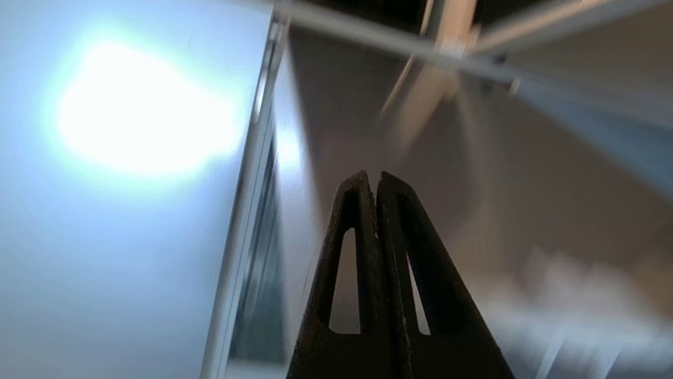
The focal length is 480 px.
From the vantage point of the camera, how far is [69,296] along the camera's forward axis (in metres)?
0.634

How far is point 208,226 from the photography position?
2.218ft

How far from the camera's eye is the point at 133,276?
0.653 m

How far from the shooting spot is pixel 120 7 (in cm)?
63.5

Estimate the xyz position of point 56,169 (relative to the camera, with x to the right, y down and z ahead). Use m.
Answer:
(-0.366, -0.026, 0.625)

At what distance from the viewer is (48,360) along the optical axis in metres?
0.631

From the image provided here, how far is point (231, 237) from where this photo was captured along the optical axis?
0.702 metres

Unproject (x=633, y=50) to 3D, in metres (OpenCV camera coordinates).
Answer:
(0.535, -0.250, 0.876)

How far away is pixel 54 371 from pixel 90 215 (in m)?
0.213

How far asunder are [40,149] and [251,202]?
28.7 cm

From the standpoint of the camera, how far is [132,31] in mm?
640

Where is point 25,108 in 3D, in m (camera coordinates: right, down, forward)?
(-0.397, -0.103, 0.613)

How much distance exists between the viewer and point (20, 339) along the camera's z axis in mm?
626

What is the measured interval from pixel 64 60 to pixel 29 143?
0.117 m

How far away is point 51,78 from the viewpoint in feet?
2.029

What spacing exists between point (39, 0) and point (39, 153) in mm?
193

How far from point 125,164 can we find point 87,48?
155mm

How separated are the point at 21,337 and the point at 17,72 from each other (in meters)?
0.344
